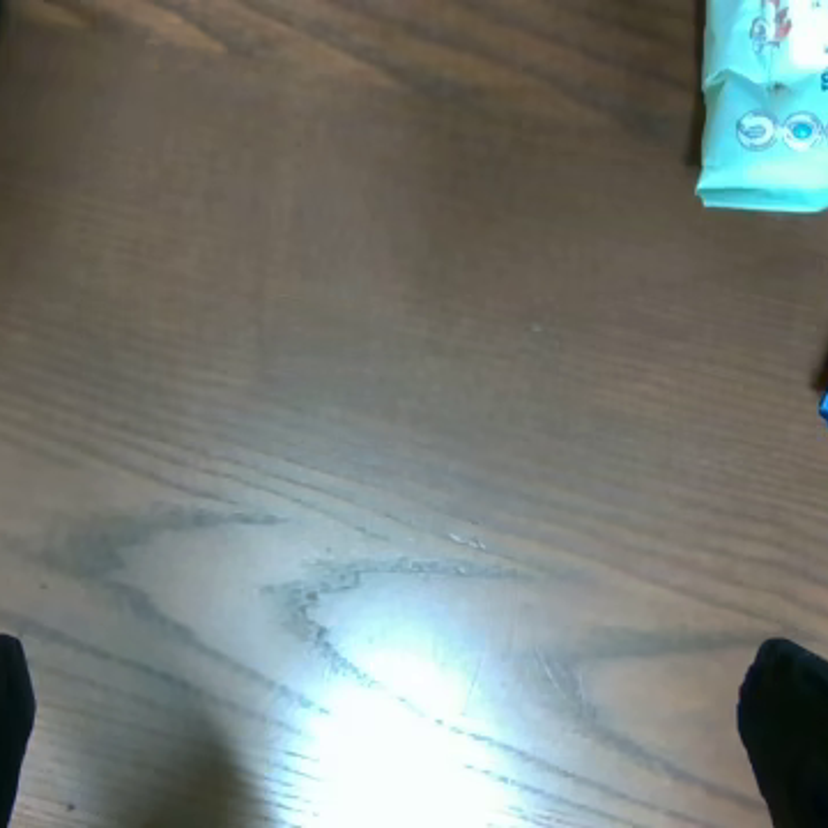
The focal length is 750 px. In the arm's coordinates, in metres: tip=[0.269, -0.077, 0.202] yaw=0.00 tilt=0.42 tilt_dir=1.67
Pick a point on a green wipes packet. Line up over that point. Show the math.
Green wipes packet: pixel (813, 60)
Spot straight below the gripper: (399, 477)
Offset right in the image ≈ 0.143 m
Offset up in the image ≈ 0.153 m
Image right, in the arm's axes = (cos(yaw), sin(yaw)) = (cos(0.00), sin(0.00)) = (1.000, 0.000)
Image up, in the arm's axes = (-sin(yaw), cos(yaw)) = (0.000, 1.000)
Move = offset right · image right + offset up · image up = 0.143 · (1.000, 0.000) + 0.153 · (0.000, 1.000) = (0.143, 0.153) m
Goal = tip + move = (0.269, -0.077) + (0.143, 0.153) = (0.412, 0.076) m
Length of the move = √(0.143² + 0.153²) = 0.209 m
Lined up before moving (within 0.02 m)? 0.209 ≥ 0.02, so no
